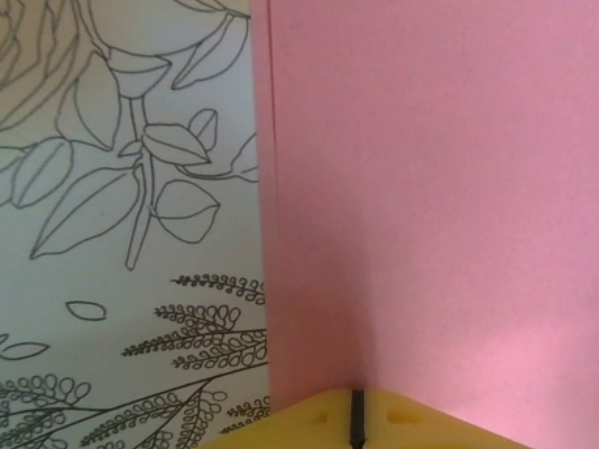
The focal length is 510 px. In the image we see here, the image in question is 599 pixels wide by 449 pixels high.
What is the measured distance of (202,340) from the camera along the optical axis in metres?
0.08

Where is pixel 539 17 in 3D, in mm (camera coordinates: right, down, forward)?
(40, -35, 81)

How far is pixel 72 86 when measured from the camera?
2.76 inches

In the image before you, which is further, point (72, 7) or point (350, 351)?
point (350, 351)

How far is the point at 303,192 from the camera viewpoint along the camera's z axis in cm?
8.0

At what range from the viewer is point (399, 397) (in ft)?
0.28

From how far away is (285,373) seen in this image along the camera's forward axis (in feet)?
0.29

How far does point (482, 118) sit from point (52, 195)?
6.7 cm

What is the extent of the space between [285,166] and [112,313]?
3.4cm

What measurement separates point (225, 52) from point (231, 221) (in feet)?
0.08

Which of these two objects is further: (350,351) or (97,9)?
(350,351)

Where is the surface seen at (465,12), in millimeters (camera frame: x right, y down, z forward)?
(26, -34, 79)

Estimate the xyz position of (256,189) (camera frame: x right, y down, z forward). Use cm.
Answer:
(-0.6, -0.5, 7.9)

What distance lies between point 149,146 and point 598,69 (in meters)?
0.08

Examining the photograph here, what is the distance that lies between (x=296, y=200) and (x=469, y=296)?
3.8cm

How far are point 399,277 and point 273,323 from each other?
2.3 cm

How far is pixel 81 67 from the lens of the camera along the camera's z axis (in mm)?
70

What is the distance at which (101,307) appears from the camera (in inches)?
3.08

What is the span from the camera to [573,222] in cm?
9.3

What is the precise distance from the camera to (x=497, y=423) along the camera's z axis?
0.10m
